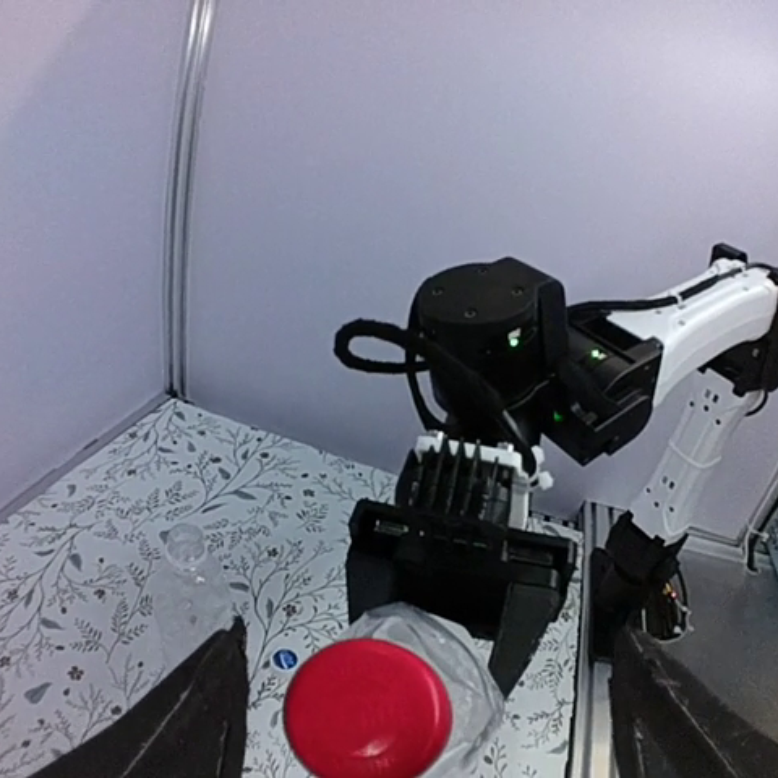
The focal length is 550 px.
Question: How far is the red cap at pixel [368, 709] from my fingertips?
Answer: 0.6 inches

